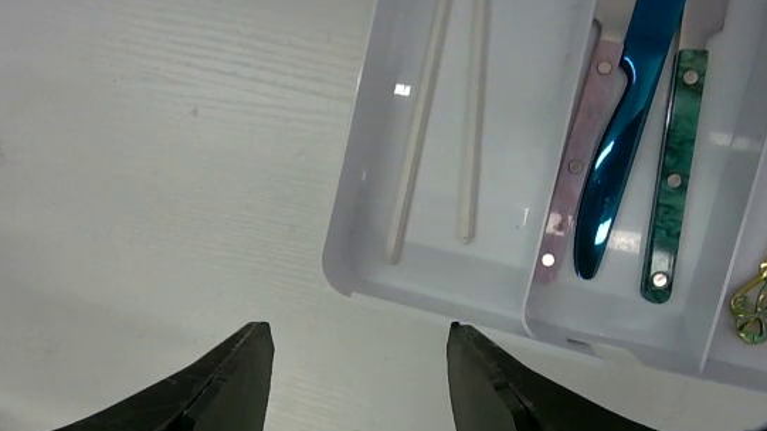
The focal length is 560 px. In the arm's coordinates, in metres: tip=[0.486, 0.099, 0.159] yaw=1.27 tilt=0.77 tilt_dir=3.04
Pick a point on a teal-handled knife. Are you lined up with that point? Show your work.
Teal-handled knife: pixel (706, 4)
Where the gripper would land if it went straight down: (415, 267)
Offset right in the picture ≈ 0.129 m
Offset up in the picture ≈ 0.120 m
Picture right, in the arm's axes = (cos(yaw), sin(yaw)) = (cos(1.27), sin(1.27)) = (0.296, 0.955)
Picture up, in the arm's axes = (-sin(yaw), cos(yaw)) = (-0.955, 0.296)
Move = offset right × picture right + offset up × picture up = 0.129 × (0.296, 0.955) + 0.120 × (-0.955, 0.296) = (-0.076, 0.159) m
Goal = tip + move = (0.486, 0.099) + (-0.076, 0.159) = (0.410, 0.258) m
Distance to move = √((-0.076)² + 0.159²) = 0.176 m
Lined up (within 0.02 m)? 0.176 ≥ 0.02, so no
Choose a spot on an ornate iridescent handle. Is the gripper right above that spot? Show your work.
Ornate iridescent handle: pixel (763, 302)
Where the gripper would land if it went straight down: (415, 267)
Offset right in the picture ≈ 0.161 m
Offset up in the picture ≈ -0.013 m
Picture right, in the arm's axes = (cos(yaw), sin(yaw)) = (cos(1.27), sin(1.27)) = (0.296, 0.955)
Picture up, in the arm's axes = (-sin(yaw), cos(yaw)) = (-0.955, 0.296)
Move = offset right × picture right + offset up × picture up = 0.161 × (0.296, 0.955) + (-0.013) × (-0.955, 0.296) = (0.060, 0.150) m
Goal = tip + move = (0.486, 0.099) + (0.060, 0.150) = (0.546, 0.249) m
Distance to move = √(0.060² + 0.150²) = 0.162 m
Lined up (within 0.02 m)? 0.162 ≥ 0.02, so no
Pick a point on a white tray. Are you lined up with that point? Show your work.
White tray: pixel (753, 146)
Where the gripper would land if it went straight down: (415, 267)
Offset right in the picture ≈ 0.153 m
Offset up in the picture ≈ 0.058 m
Picture right, in the arm's axes = (cos(yaw), sin(yaw)) = (cos(1.27), sin(1.27)) = (0.296, 0.955)
Picture up, in the arm's axes = (-sin(yaw), cos(yaw)) = (-0.955, 0.296)
Move = offset right × picture right + offset up × picture up = 0.153 × (0.296, 0.955) + 0.058 × (-0.955, 0.296) = (-0.010, 0.163) m
Goal = tip + move = (0.486, 0.099) + (-0.010, 0.163) = (0.476, 0.262) m
Distance to move = √((-0.010)² + 0.163²) = 0.163 m
Lined up (within 0.02 m)? 0.163 ≥ 0.02, so no
